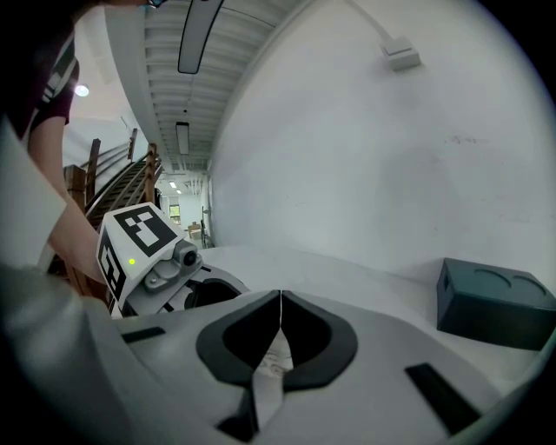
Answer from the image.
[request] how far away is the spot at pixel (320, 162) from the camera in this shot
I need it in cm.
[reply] Around 41.2 centimeters.
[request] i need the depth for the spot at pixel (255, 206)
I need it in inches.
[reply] Roughly 33.4 inches.
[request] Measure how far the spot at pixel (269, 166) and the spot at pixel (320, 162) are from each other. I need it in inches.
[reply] About 13.2 inches.
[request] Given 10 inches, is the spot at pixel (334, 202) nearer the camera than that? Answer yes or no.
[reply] no
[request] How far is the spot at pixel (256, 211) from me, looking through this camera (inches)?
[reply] Estimated at 33.5 inches.
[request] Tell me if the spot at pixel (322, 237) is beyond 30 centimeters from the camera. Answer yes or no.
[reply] yes
